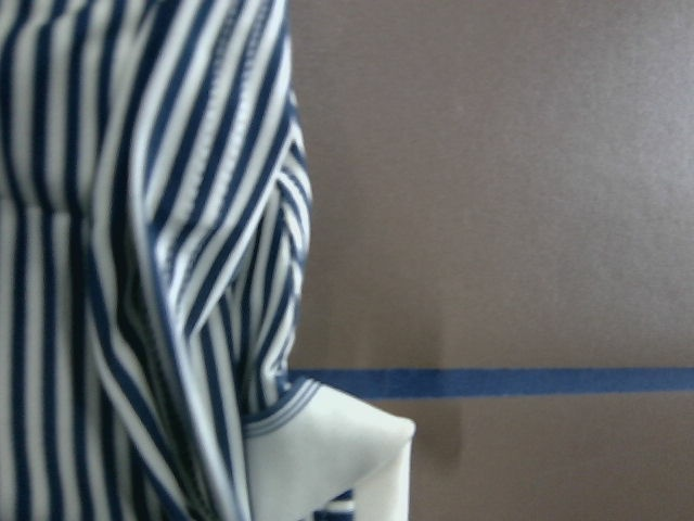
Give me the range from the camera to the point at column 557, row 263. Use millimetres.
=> 187 mm.
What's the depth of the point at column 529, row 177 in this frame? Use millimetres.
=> 181 mm.
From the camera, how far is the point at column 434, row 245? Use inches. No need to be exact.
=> 7 in.
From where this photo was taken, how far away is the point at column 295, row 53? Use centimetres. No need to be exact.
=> 15 cm.
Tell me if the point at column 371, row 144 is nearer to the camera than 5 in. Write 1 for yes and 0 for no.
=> 0
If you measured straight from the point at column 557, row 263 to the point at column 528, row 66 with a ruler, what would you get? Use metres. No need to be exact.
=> 0.07 m.
